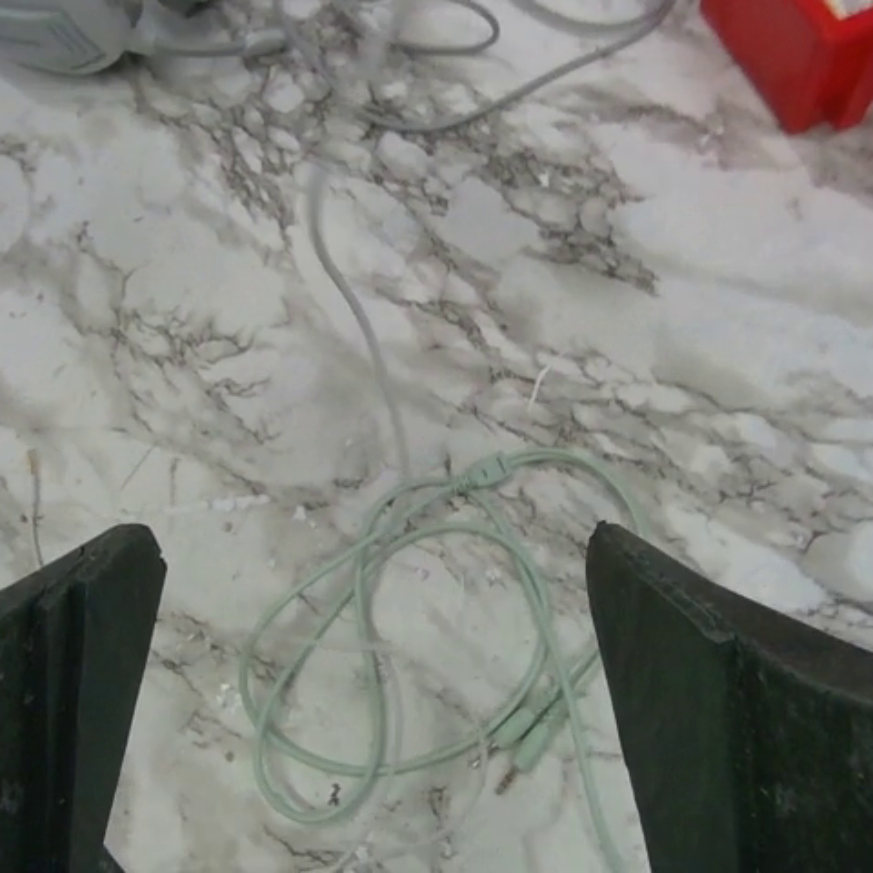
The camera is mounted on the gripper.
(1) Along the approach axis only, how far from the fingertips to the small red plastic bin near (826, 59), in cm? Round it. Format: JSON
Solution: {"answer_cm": 28}
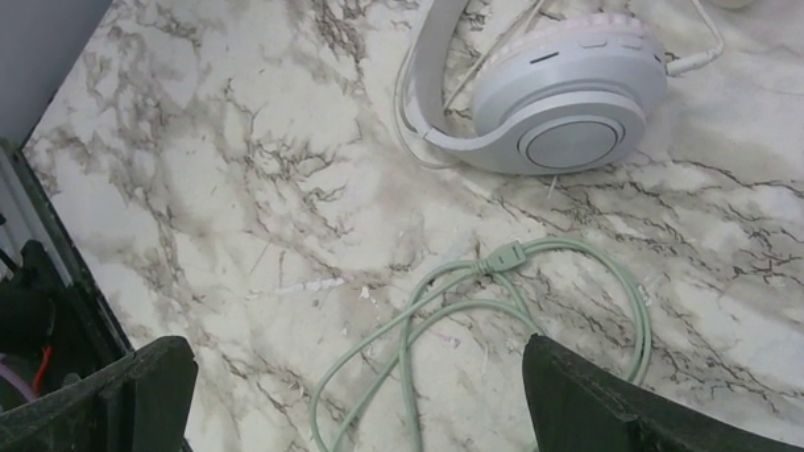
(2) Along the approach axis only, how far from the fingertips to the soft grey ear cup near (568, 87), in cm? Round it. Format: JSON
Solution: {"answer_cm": 14}
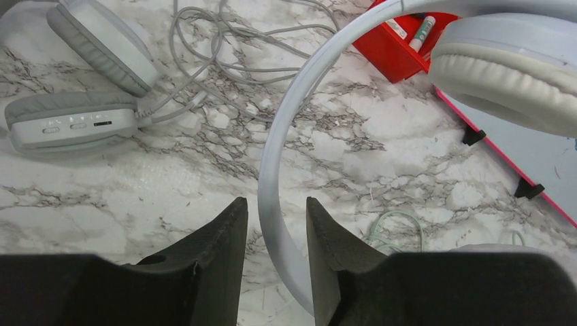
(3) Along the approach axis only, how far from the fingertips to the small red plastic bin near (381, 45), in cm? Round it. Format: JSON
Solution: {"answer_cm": 34}
